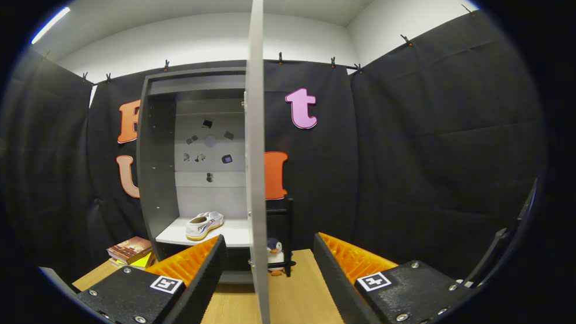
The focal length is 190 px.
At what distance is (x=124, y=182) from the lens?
83.0cm

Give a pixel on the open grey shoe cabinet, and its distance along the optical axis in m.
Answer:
(167, 173), 0.648 m

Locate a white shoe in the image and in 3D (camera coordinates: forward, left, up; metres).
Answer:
(204, 225), at (0.560, 0.274, -0.248)

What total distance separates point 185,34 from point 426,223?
2.22m

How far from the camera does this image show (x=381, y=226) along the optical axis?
93.8 cm

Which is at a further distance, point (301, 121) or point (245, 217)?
point (301, 121)

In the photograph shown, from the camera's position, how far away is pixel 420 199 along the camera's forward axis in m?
0.73

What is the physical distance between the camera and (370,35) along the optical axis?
4.127 feet

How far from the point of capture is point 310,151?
3.466ft

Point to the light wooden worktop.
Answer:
[302, 301]

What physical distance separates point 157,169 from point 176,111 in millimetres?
343

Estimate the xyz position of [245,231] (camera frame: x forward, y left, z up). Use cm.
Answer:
(62.9, 14.8, -28.8)

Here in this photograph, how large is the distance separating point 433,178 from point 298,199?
726 mm

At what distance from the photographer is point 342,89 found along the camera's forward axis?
1.08m

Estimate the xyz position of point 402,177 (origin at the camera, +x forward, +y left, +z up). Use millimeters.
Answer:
(845, -584, -90)

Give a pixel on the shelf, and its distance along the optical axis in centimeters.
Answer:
(238, 234), 60.1 centimeters

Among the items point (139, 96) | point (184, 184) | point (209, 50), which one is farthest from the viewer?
point (209, 50)

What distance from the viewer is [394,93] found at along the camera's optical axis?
853 millimetres

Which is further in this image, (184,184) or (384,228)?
(384,228)

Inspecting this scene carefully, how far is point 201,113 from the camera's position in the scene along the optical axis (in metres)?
0.77

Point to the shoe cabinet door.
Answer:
[256,173]

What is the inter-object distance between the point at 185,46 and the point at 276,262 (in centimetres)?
178.3
